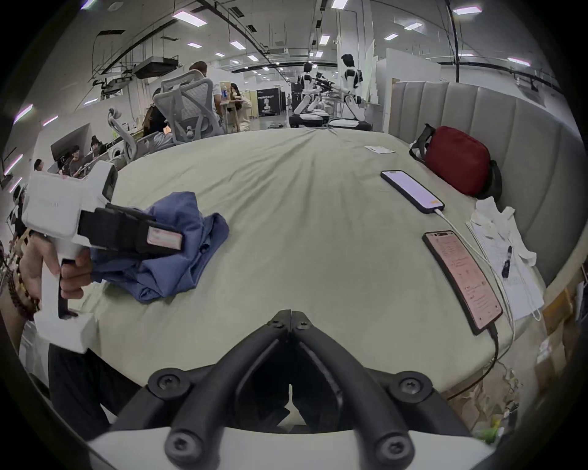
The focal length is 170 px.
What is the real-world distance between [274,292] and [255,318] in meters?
0.03

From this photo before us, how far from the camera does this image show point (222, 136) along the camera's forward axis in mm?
870

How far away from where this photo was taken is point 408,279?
6.64 inches

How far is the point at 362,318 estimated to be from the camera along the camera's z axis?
0.14 m

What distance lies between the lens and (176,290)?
0.16m

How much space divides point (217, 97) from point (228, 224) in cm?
169.6

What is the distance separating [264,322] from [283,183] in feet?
0.87

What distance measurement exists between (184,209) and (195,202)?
0.02 metres

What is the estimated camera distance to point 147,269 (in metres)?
0.15

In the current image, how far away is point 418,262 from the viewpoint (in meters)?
0.18

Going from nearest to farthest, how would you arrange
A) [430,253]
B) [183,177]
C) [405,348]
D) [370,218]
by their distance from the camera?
[405,348] < [430,253] < [370,218] < [183,177]

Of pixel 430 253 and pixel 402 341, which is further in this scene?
pixel 430 253

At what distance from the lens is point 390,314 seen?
5.58 inches

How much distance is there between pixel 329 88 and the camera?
2.16 meters

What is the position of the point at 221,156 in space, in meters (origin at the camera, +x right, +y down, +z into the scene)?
(-0.247, -0.269, 0.524)

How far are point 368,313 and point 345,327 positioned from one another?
0.089 feet

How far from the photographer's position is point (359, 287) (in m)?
0.17

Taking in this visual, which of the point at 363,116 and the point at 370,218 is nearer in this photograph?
the point at 370,218

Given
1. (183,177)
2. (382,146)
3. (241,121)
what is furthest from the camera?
(241,121)

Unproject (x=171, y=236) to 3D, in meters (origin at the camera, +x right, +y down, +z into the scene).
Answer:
(-0.138, 0.002, 0.165)

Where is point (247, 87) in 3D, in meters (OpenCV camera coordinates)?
(-1.829, -5.791, 5.035)

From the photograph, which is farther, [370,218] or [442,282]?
[370,218]

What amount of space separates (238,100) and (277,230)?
91.18 inches
